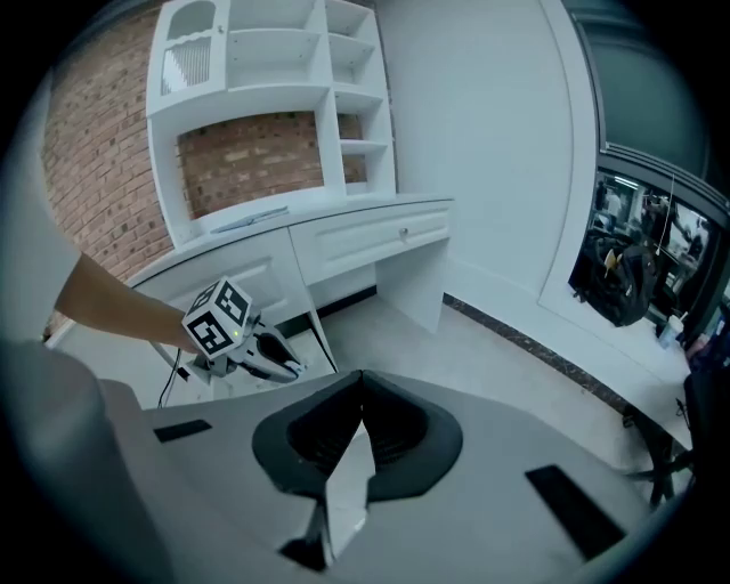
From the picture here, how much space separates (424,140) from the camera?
0.809 m

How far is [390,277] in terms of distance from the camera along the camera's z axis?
1.132m

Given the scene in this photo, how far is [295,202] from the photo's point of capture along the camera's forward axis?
0.796 m

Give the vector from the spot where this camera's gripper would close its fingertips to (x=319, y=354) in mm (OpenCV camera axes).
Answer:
(-128, 138, 378)

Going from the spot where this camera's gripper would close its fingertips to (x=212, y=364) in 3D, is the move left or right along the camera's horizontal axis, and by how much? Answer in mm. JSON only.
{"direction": "left", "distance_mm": 224}

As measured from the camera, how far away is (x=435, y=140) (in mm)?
761

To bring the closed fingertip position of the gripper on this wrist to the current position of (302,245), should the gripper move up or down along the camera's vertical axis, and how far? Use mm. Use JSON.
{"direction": "up", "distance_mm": 150}

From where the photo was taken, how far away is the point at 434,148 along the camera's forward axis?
791mm

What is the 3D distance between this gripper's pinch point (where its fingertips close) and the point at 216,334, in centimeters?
18.6

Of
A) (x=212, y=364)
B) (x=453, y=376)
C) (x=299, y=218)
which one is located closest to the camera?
(x=212, y=364)

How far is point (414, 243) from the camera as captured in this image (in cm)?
55.4

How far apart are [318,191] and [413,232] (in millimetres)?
608

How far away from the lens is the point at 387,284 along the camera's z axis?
1201 mm

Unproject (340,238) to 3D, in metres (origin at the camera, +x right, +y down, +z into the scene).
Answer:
(-0.061, -0.123, 0.408)

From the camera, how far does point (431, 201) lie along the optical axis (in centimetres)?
51.9

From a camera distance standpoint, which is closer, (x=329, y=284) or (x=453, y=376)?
(x=453, y=376)

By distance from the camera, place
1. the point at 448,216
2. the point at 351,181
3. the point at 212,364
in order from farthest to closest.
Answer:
the point at 351,181, the point at 448,216, the point at 212,364

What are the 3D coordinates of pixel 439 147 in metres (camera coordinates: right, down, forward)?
(0.413, -0.792, 0.762)

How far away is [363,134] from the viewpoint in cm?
78.1

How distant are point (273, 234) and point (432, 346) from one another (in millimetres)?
915

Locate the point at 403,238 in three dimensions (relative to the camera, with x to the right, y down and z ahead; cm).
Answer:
(11.6, -15.6, 51.7)

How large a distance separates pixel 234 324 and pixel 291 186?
0.910m

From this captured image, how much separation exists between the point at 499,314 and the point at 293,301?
104.9 cm

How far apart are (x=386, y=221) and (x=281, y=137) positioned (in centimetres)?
80.7

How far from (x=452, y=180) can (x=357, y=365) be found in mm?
1128

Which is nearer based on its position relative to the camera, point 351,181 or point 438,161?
point 438,161

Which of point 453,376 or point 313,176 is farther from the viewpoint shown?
point 313,176
